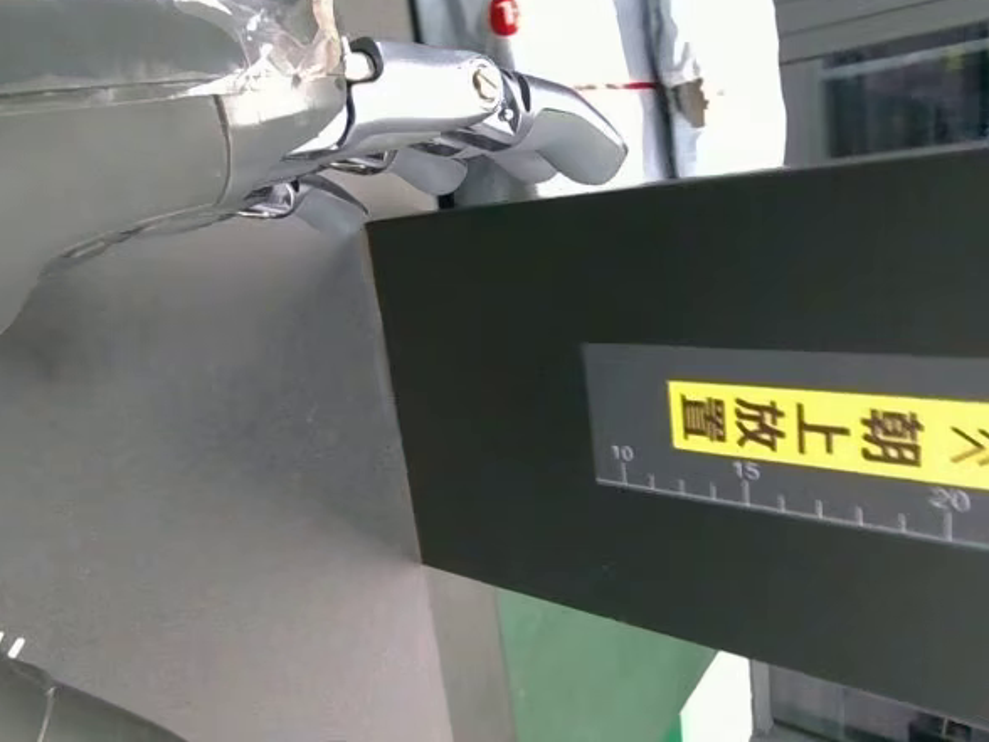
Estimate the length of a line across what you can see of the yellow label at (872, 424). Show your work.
True span ≈ 2.1 cm
Endpoints: (867, 474), (875, 395)
Span in the image = √((875 - 867)² + (474 - 395)²) = 79 px
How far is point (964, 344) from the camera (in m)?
0.167
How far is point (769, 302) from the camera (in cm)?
19.3
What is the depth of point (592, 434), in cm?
24.0
